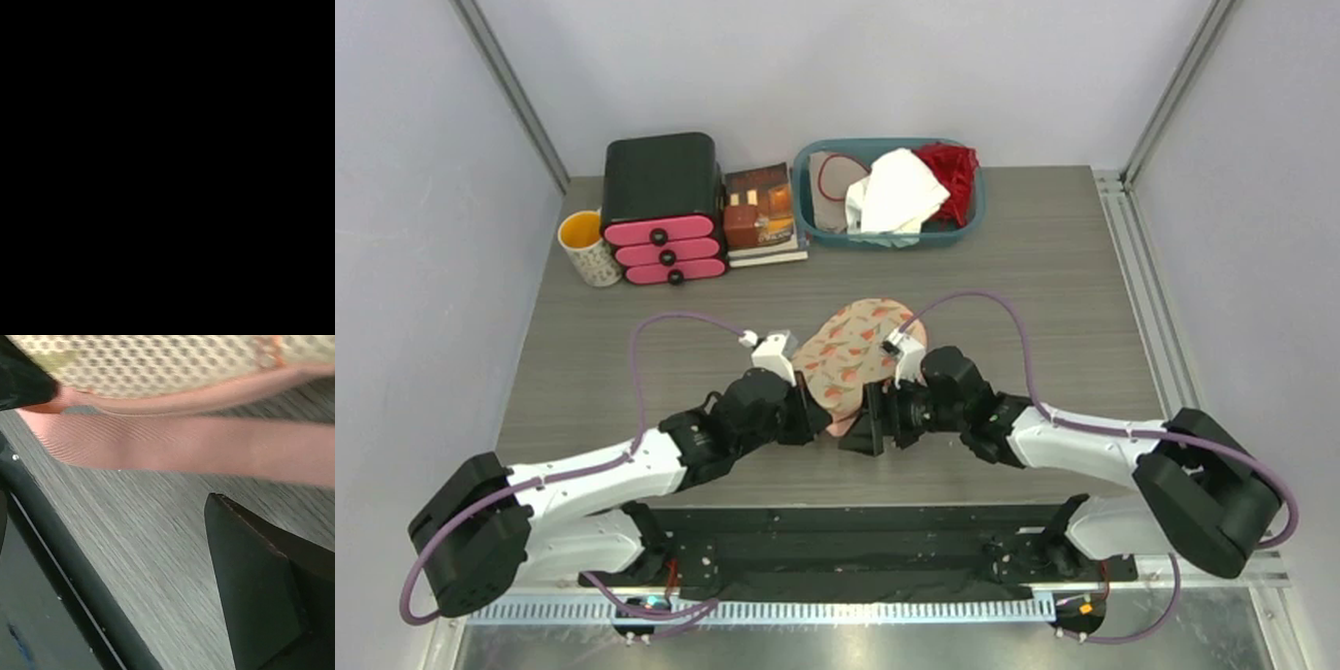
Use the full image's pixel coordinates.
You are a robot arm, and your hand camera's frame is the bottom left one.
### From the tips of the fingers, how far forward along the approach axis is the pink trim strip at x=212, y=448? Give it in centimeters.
3.4 cm.

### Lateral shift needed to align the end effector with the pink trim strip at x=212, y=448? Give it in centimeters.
Right 4.8 cm.

